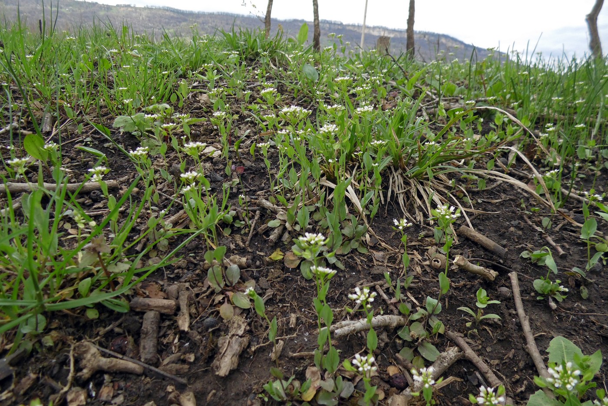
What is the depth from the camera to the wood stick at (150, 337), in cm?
33.1
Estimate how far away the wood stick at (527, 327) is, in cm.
35.6
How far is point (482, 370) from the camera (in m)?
0.34
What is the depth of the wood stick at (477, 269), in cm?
40.7
